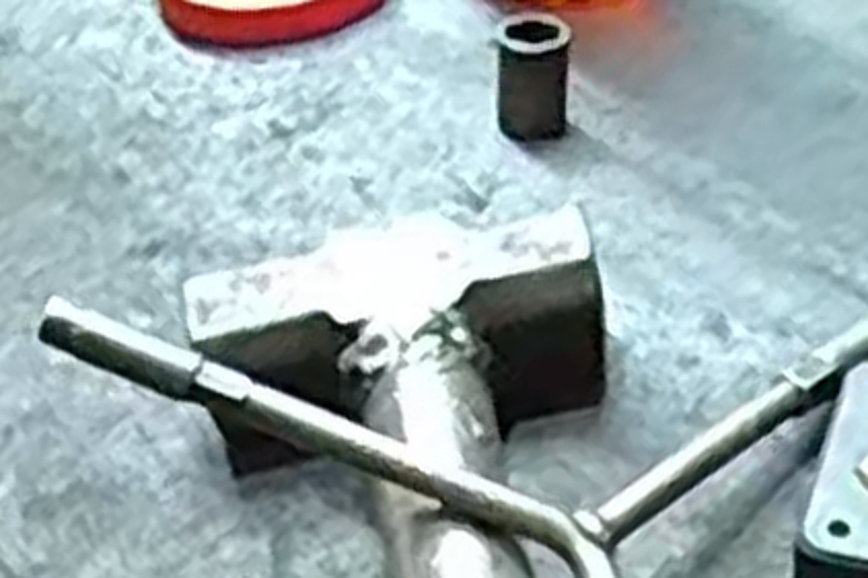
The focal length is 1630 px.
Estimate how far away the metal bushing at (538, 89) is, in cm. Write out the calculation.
Opposite edges: (533, 15), (533, 146)
True size: about 4.3 cm
Apparent size = 146 - 15 = 131 px
Depth = focal length * true size / apparent size = 1630 * 4.3 / 131 = 53.5 cm
